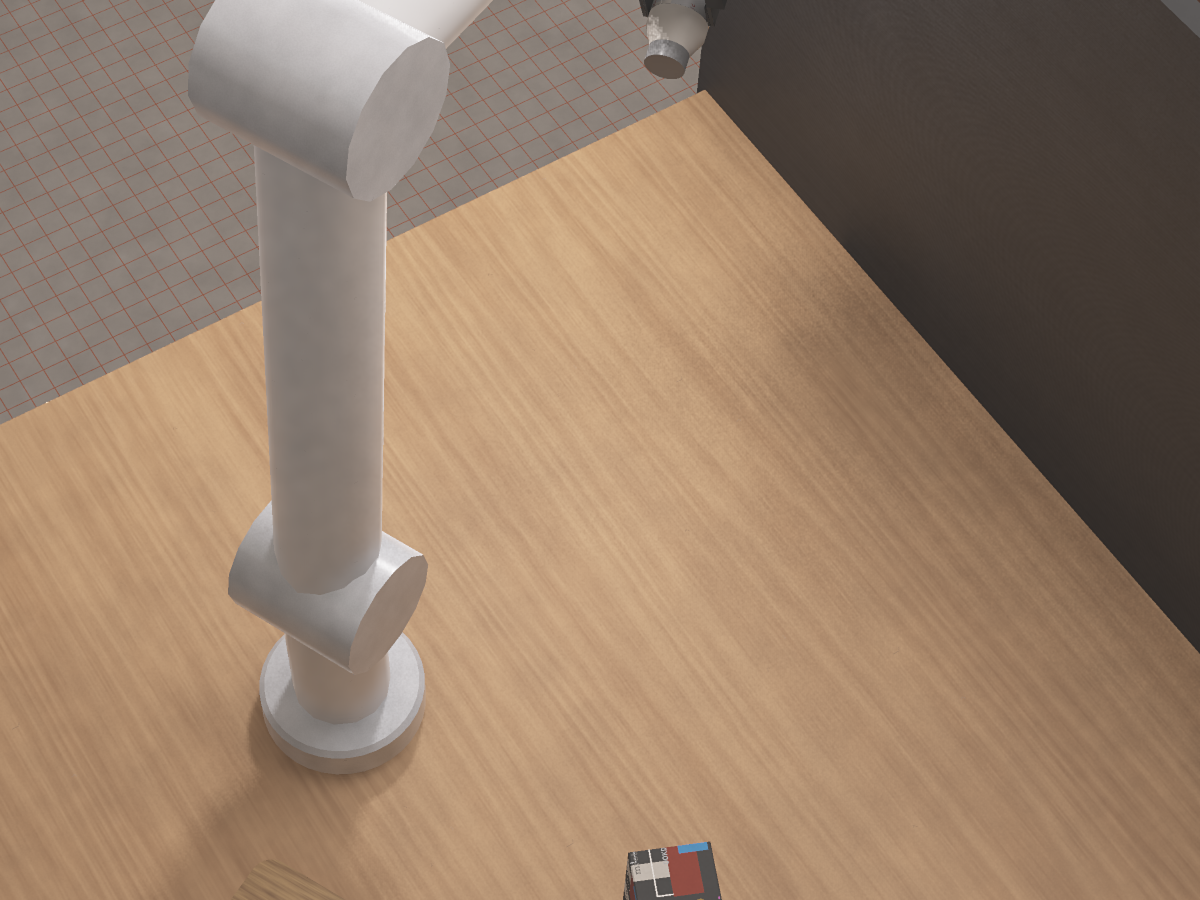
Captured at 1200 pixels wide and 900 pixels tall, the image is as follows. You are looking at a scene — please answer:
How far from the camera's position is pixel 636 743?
5.606 ft

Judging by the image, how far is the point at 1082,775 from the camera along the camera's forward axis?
170.7 centimetres

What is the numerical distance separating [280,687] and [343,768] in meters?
0.08

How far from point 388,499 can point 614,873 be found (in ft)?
1.19

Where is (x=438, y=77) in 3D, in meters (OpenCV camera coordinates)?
(-0.085, -0.195, 1.198)

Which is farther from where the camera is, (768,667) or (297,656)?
(768,667)

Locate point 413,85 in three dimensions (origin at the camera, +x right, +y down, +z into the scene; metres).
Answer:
(-0.096, -0.187, 1.175)

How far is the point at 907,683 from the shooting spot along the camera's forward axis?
174.4 cm

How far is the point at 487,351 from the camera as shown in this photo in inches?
74.76

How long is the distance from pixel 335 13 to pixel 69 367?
1.84 meters

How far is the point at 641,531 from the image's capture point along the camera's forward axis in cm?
180.9

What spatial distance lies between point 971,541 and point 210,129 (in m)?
1.64

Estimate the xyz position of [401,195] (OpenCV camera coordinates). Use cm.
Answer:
(-26.8, -34.3, 308.1)

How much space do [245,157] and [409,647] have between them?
1.54 m

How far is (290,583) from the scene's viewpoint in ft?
4.99

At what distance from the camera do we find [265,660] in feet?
5.58

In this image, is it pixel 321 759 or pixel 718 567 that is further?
pixel 718 567

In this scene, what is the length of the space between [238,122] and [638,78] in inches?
81.78

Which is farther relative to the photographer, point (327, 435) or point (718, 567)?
point (718, 567)

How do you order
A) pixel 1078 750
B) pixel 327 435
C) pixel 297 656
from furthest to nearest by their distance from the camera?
1. pixel 1078 750
2. pixel 297 656
3. pixel 327 435

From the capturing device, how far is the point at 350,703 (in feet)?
5.40

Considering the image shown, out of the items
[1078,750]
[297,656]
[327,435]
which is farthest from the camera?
[1078,750]

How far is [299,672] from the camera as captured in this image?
1.62 meters
